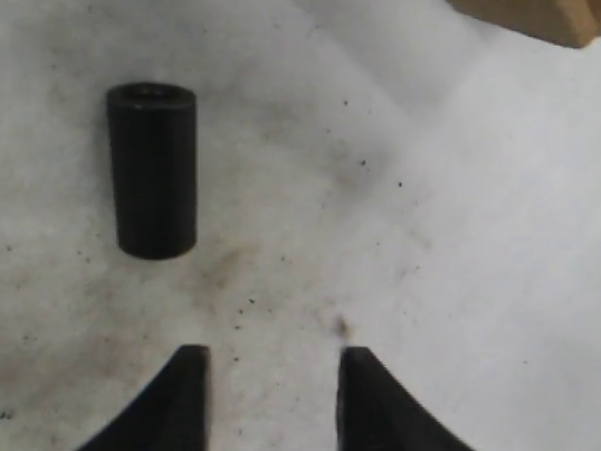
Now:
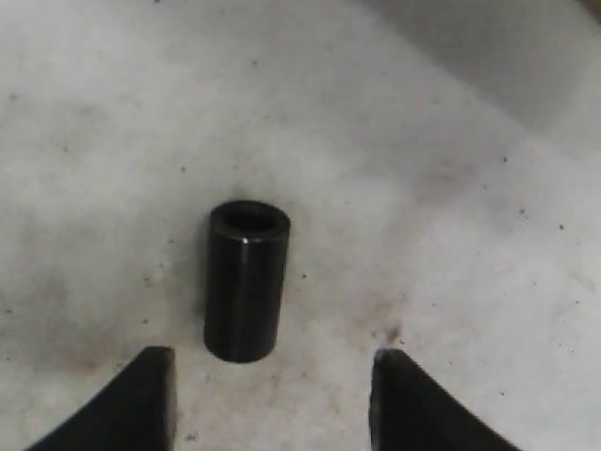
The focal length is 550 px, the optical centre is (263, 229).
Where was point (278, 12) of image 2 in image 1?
out of view
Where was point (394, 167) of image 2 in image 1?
[246, 102]
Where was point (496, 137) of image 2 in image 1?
[344, 82]
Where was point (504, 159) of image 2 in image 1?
[352, 108]
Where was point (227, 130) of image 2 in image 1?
[52, 27]
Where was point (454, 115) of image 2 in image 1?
[303, 52]
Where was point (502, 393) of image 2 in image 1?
hidden
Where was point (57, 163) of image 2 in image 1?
out of view
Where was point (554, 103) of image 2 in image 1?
[395, 54]
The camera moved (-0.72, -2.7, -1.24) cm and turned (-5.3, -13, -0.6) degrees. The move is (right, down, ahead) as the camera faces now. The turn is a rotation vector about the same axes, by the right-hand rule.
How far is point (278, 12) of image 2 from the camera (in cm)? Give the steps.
Same point in image 1: out of view, so can't triangulate
Depth by eye ≈ 11.1 cm
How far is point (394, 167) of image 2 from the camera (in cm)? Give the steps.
Same point in image 1: (246, 102)
Lens distortion: small
Without the rotation = (246, 102) rotated by (5.3, 13, 0.6) degrees = (375, 44)
Shift in y = 44 - 167 = -123 px
Pixels from centre = 44 - 229 = -185 px
Depth = (focal length * move down - pixels from centre * move ahead) / shift = (550 * (-2.7) - (-185) * (-1.24)) / (-123) = (-1485 - 229.4) / (-123) = -1714.4 / (-123) = 13.9 cm
